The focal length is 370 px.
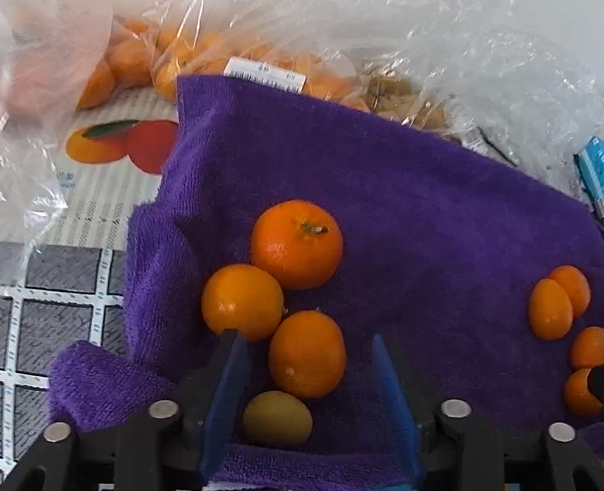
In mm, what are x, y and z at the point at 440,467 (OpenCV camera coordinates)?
(27, 44, 60)

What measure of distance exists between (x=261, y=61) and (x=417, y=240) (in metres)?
0.16

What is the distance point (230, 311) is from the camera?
136 millimetres

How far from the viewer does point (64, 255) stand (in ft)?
0.49

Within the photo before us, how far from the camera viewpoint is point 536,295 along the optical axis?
0.667ft

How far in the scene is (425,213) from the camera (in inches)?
9.34

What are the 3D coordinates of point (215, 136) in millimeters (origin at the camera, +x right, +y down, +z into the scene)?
(-44, -56, 178)

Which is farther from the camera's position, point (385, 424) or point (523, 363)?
point (523, 363)

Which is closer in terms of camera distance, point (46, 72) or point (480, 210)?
point (46, 72)

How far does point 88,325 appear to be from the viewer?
0.450 feet

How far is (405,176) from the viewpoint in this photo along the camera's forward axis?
0.803 ft

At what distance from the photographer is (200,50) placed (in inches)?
8.93

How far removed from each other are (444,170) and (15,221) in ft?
0.88

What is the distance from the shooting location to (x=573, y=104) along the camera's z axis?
0.27 meters

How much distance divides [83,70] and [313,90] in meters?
0.15

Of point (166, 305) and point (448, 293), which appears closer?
point (166, 305)

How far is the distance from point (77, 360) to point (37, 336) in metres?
0.06
